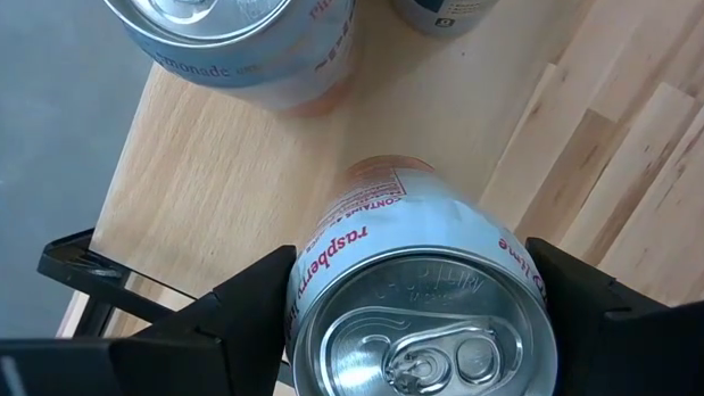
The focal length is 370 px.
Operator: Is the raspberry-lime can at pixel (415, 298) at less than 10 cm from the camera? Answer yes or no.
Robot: Yes
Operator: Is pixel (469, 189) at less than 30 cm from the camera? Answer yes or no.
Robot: Yes
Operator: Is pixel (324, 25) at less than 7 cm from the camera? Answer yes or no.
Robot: No
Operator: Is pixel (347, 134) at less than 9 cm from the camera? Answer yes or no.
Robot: No
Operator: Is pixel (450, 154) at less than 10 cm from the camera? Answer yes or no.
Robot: No
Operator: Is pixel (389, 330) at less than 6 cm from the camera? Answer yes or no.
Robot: No
